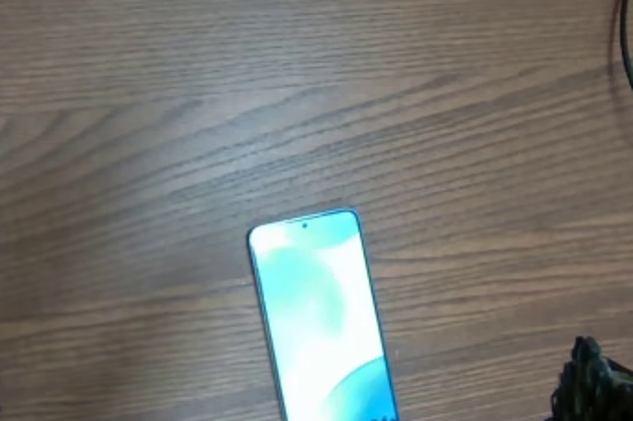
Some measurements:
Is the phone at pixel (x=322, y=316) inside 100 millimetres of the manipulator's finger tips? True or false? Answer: false
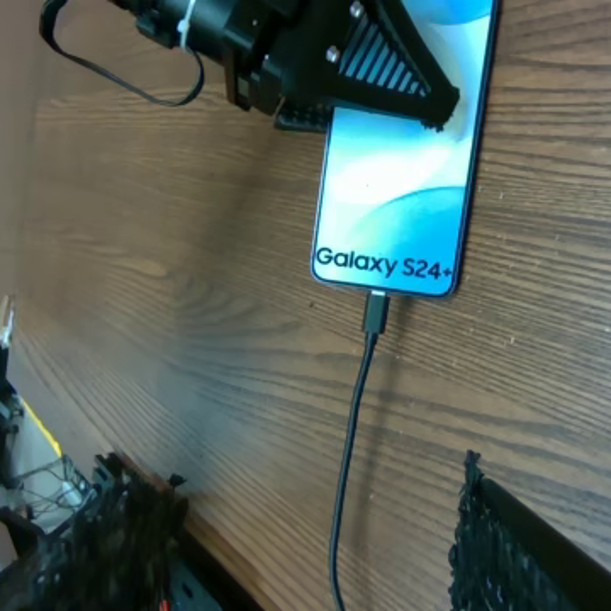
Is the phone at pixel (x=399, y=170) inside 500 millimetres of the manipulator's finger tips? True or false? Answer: true
